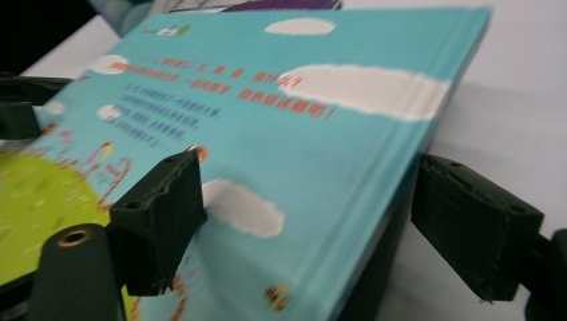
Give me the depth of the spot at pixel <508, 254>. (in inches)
The spot at pixel <508, 254> sits about 2.5 in away.

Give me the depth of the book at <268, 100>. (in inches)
The book at <268, 100> sits about 5.1 in away.

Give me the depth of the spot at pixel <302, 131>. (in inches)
The spot at pixel <302, 131> sits about 4.0 in away.

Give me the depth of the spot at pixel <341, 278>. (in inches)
The spot at pixel <341, 278> sits about 2.8 in away.

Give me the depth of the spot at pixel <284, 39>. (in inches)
The spot at pixel <284, 39> sits about 6.5 in away.

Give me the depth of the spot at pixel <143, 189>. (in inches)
The spot at pixel <143, 189> sits about 2.8 in away.

